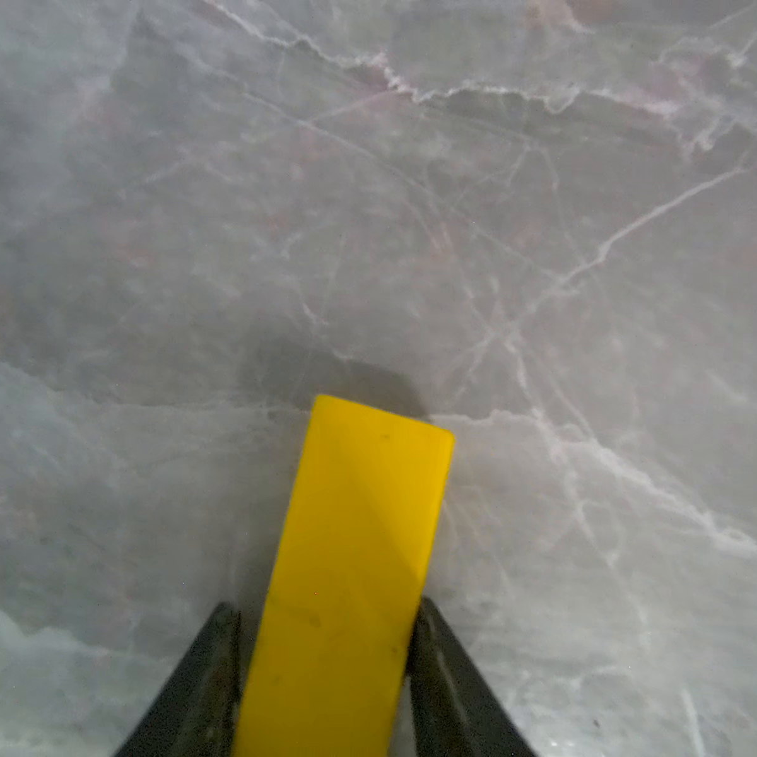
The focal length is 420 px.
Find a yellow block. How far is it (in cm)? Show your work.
Pixel: (326, 668)
Endpoints: (272, 574), (417, 606)
Apparent span = √((417 - 272)² + (606 - 574)²) = 148 px
Actual span ≈ 2.8 cm
Depth = focal length · actual span / apparent span = 420 · 2.8 / 148 = 7.9 cm
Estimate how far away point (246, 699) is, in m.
0.081
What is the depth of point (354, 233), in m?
0.104
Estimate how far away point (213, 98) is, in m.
0.108
